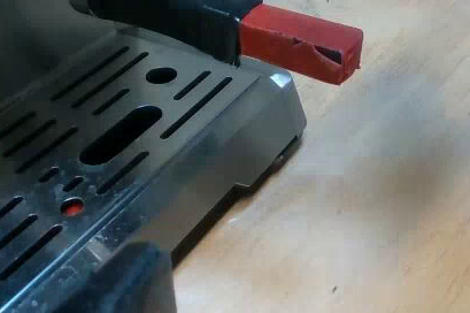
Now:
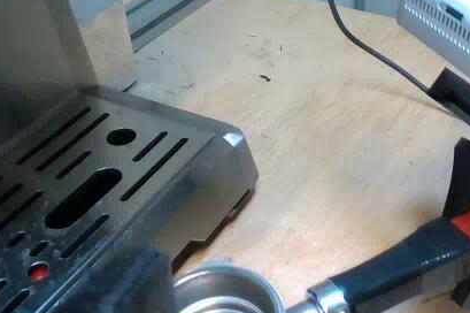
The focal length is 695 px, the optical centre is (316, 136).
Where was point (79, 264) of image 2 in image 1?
[117, 200]
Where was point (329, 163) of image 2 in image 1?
[381, 114]
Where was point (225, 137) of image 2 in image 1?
[272, 78]
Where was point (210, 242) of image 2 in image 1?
[256, 189]
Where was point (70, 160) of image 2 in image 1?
[107, 97]
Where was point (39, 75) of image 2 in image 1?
hidden
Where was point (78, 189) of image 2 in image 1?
[115, 126]
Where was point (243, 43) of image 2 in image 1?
out of view
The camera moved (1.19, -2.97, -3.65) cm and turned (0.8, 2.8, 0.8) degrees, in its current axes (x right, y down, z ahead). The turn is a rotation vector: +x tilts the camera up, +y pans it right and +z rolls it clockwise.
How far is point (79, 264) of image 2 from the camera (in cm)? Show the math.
In image 1: (117, 200)
Lens distortion: small
With the camera's turn undone = (117, 200) rotated by (-0.8, -2.8, -0.8) degrees = (80, 214)
Disparity in y = 214 - 264 = -50 px
Pixels from centre = 214 - 136 = 78 px
Depth = (focal length * move down - pixels from centre * move ahead) / disparity = (695 * (-2.97) - 78 * (-3.65)) / (-50) = (-2064.15 - (-284.7)) / (-50) = -1779.45 / (-50) = 35.6 cm
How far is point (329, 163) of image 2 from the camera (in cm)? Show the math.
In image 1: (381, 114)
Lens distortion: small
With the camera's turn undone = (381, 114) rotated by (-0.8, -2.8, -0.8) degrees = (347, 123)
Disparity in y = 123 - 163 = -40 px
Pixels from centre = 123 - 136 = -13 px
Depth = (focal length * move down - pixels from centre * move ahead) / disparity = (695 * (-2.97) - (-13) * (-3.65)) / (-40) = (-2064.15 - 47.45) / (-40) = -2111.6 / (-40) = 52.8 cm
